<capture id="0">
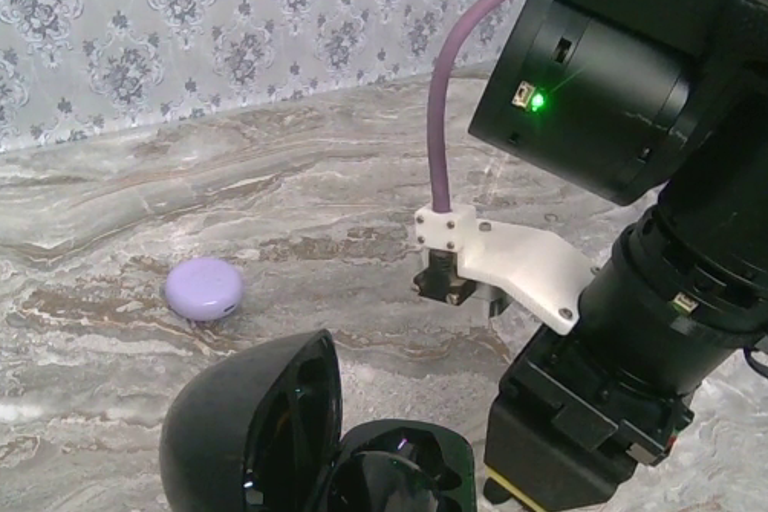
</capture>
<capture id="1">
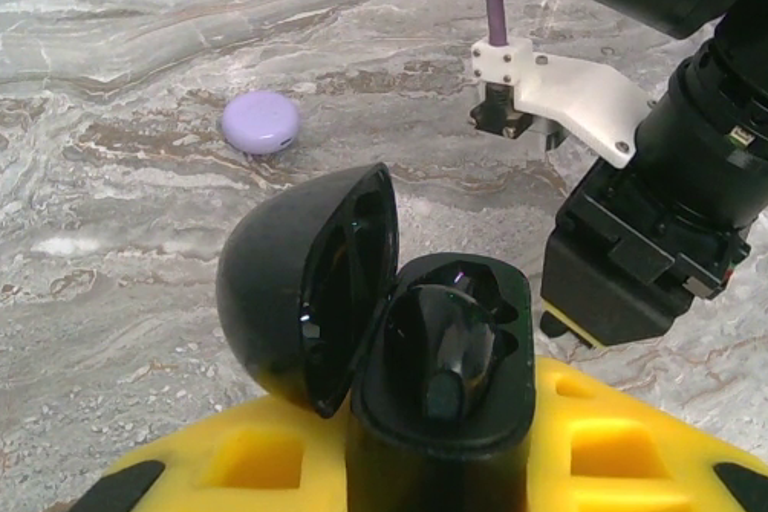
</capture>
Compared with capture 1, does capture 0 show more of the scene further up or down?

Up.

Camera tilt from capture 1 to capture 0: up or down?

Up.

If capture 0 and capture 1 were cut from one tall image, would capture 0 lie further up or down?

Up.

